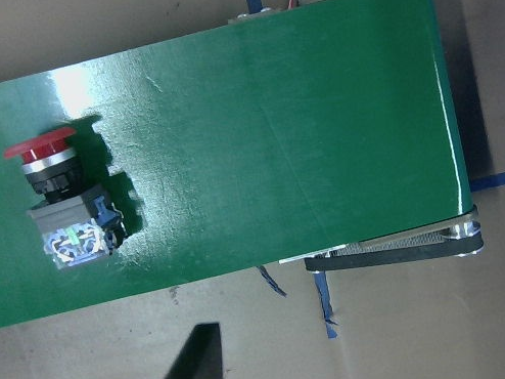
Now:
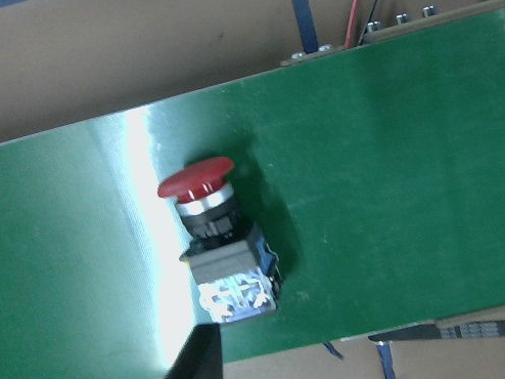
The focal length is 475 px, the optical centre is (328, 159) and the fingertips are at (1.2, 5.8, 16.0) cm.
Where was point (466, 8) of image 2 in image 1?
out of view
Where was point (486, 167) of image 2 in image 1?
[396, 113]
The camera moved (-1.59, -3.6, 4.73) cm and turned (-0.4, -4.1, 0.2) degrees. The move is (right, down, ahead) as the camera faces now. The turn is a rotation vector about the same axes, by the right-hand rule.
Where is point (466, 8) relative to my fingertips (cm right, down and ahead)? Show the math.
Same point in image 1: out of view, so can't triangulate
Depth by eye ≈ 23.0 cm
Right of the camera = (x - centre x) × depth / focal length = (466 - 328) × 23.0 / 475 = 6.7 cm
Down from the camera = (y - centre y) × depth / focal length = (8 - 159) × 23.0 / 475 = -7.3 cm
From the fingertips = (right, down, depth) - fingertips = (6.7, -7.3, 23.0) - (1.2, 5.8, 16.0) = (5.5, -13.1, 7.0) cm
Between the fingers? no
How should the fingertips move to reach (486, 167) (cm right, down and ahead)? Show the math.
Same point in image 1: (396, 113)
Lens distortion: small
Corrected for the turn = (396, 113) rotated by (0.4, 4.1, -0.2) degrees = (431, 109)
Shift in y = 109 - 167 = -58 px
Pixels from centre = 109 - 159 = -50 px
Depth = (focal length × move down - pixels from centre × move ahead) / shift = (475 × (-3.6) - (-50) × 4.73) / (-58) = (-1710 - (-236.5)) / (-58) = -1473.5 / (-58) = 25.4 cm
Right of the camera = (x - centre x) × depth / focal length = (486 - 328) × 25.4 / 475 = 8.4 cm
Down from the camera = (y - centre y) × depth / focal length = (167 - 159) × 25.4 / 475 = 0.4 cm
From the fingertips = (right, down, depth) - fingertips = (8.4, 0.4, 25.4) - (1.2, 5.8, 16.0) = (7.2, -5.4, 9.4) cm
Between the fingers? no
